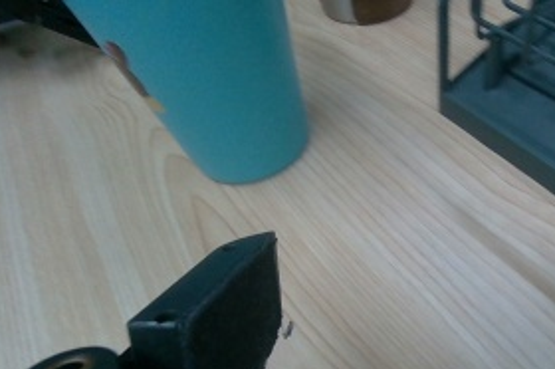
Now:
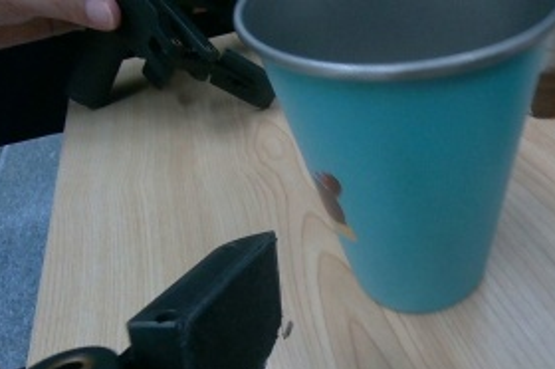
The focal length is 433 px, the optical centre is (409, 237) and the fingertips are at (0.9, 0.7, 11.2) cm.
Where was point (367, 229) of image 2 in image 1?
[174, 96]
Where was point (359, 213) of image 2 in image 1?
[158, 79]
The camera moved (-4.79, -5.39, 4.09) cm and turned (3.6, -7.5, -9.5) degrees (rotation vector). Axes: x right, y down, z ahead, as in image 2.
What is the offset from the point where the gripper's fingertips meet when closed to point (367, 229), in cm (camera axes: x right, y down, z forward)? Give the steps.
In image 1: (174, 96)
Lens distortion: small
Corrected for the turn = (174, 96) rotated by (-3.6, 7.5, 9.5) degrees = (268, 103)
Shift in y = 103 − 229 = -126 px
Pixels from centre = 103 − 237 = -134 px
Depth = (focal length × move down − pixels from centre × move ahead) ÷ shift = (433 × (-5.39) − (-134) × 4.09) ÷ (-126) = (-2333.87 − (-548.06)) ÷ (-126) = -1785.81 ÷ (-126) = 14.2 cm
Right of the camera = (x − centre x) × depth ÷ focal length = (367 − 409) × 14.2 ÷ 433 = -1.4 cm
Down from the camera = (y − centre y) × depth ÷ focal length = (229 − 237) × 14.2 ÷ 433 = -0.3 cm
From the fingertips = (right, down, depth) − fingertips = (-1.4, -0.3, 14.2) − (0.9, 0.7, 11.2) = (-2.3, -1.0, 3.0) cm
Between the fingers? no
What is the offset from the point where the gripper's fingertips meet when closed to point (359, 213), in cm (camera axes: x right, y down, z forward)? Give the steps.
In image 1: (158, 79)
Lens distortion: small
Corrected for the turn = (158, 79) rotated by (-3.6, 7.5, 9.5) degrees = (257, 86)
Shift in y = 86 − 213 = -127 px
Pixels from centre = 86 − 237 = -151 px
Depth = (focal length × move down − pixels from centre × move ahead) ÷ shift = (433 × (-5.39) − (-151) × 4.09) ÷ (-127) = (-2333.87 − (-617.59)) ÷ (-127) = -1716.28 ÷ (-127) = 13.5 cm
Right of the camera = (x − centre x) × depth ÷ focal length = (359 − 409) × 13.5 ÷ 433 = -1.6 cm
Down from the camera = (y − centre y) × depth ÷ focal length = (213 − 237) × 13.5 ÷ 433 = -0.7 cm
From the fingertips = (right, down, depth) − fingertips = (-1.6, -0.7, 13.5) − (0.9, 0.7, 11.2) = (-2.5, -1.4, 2.3) cm
Between the fingers? no
